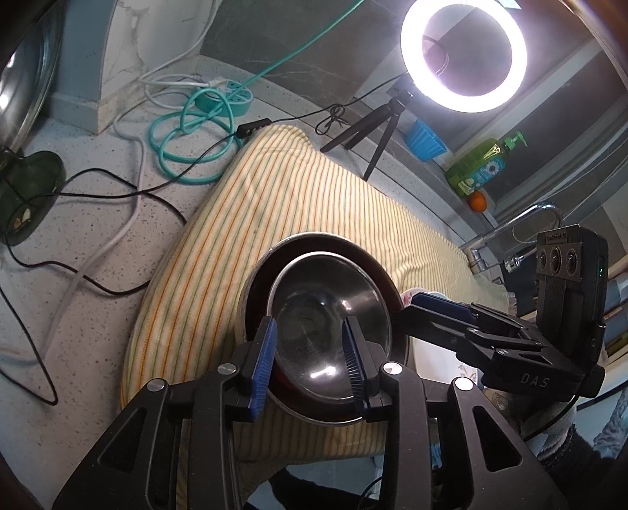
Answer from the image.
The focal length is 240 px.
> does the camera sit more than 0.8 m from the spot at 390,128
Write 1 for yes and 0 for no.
0
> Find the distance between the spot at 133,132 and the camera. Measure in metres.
0.242 m
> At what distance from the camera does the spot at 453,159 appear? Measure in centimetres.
60.1 cm
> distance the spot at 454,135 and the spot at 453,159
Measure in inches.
3.0 in
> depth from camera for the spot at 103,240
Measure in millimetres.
177 mm
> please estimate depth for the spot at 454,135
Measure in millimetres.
555 mm
